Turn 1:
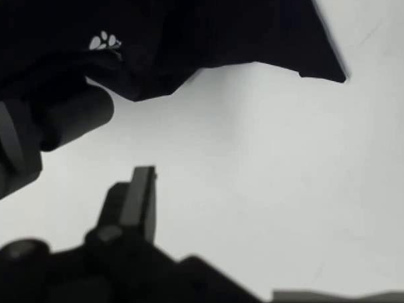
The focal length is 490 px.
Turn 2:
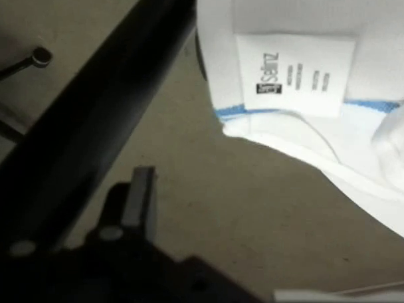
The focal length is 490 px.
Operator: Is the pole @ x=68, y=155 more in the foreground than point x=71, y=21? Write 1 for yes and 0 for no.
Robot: 1
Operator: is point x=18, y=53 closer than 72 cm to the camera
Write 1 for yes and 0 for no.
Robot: 0
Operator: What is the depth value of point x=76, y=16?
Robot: 142.7 cm.
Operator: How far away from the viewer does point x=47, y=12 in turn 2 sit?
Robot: 145.2 cm.
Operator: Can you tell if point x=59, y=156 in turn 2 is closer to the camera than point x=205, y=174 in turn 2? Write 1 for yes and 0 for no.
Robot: 1
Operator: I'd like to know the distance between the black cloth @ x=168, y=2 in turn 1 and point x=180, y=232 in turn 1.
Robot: 25.6 cm.
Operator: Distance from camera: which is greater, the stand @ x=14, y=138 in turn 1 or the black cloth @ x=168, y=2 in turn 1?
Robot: The black cloth.
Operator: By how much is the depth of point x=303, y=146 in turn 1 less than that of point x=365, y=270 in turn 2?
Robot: 137.4 cm.
